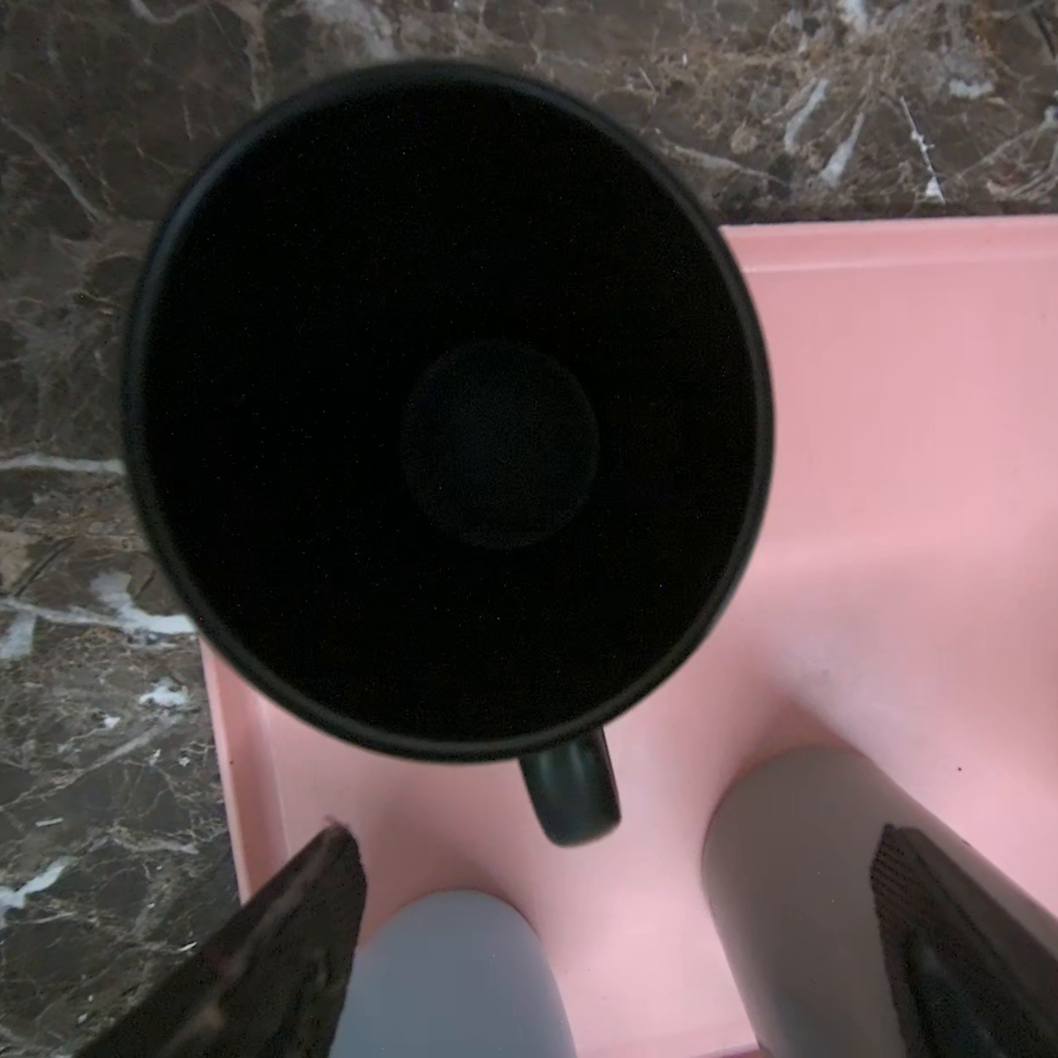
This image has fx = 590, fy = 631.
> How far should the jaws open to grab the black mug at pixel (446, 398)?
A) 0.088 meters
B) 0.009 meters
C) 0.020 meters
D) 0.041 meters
A
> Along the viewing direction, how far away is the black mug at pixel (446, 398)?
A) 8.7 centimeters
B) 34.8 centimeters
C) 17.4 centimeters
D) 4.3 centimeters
C
